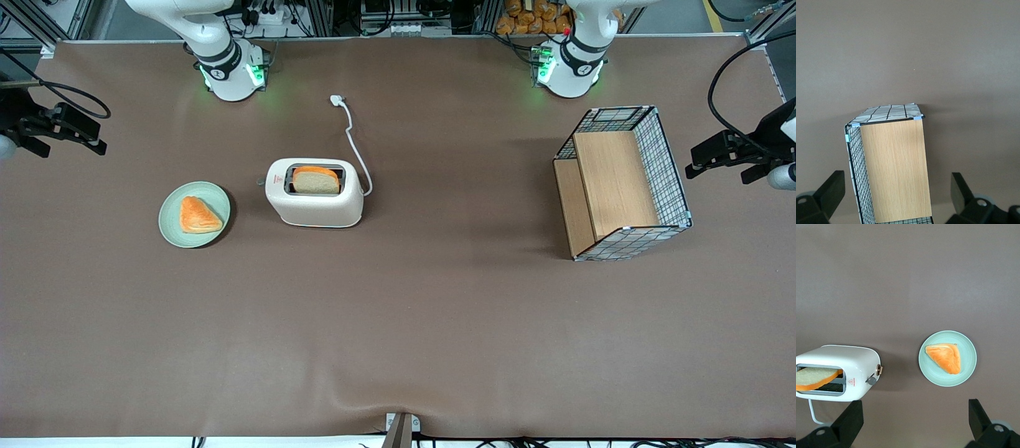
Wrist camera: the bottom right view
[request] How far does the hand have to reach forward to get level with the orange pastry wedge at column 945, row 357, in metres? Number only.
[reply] 0.436
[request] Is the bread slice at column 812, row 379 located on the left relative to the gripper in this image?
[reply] Yep.
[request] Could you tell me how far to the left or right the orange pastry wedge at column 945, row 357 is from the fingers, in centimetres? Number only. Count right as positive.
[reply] +6.2
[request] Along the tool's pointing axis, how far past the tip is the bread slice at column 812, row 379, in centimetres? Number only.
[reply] 28.3
